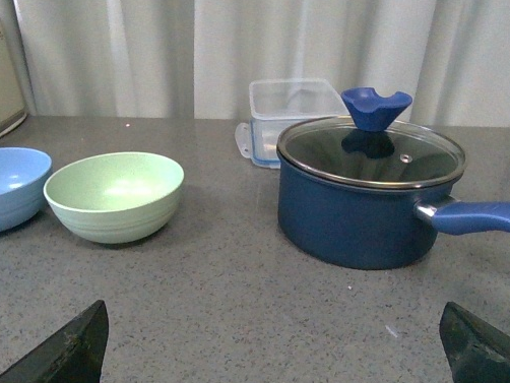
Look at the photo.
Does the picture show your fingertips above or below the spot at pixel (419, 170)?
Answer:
Below.
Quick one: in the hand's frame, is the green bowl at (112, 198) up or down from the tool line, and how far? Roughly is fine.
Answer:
Down: 0.13m.
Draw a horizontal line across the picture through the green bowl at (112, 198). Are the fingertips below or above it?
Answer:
Below.
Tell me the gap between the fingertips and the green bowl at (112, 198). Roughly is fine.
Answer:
About 0.37m.
